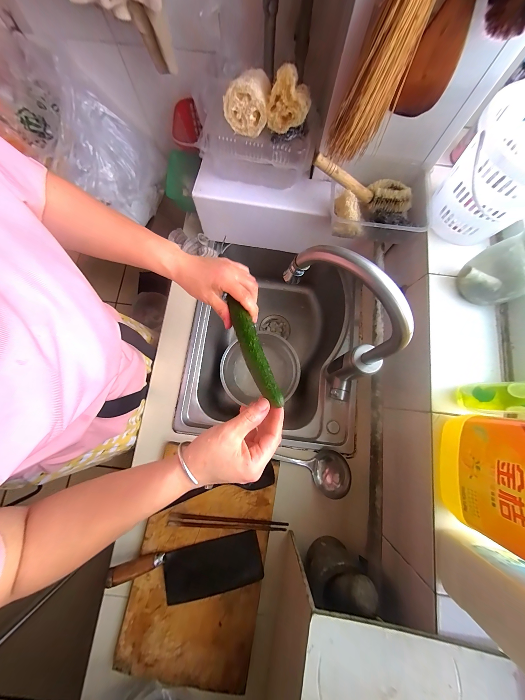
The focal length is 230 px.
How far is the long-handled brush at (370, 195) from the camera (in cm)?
45.0
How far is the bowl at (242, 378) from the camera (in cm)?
77.6
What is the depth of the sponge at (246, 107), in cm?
40.5
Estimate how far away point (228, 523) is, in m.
0.489
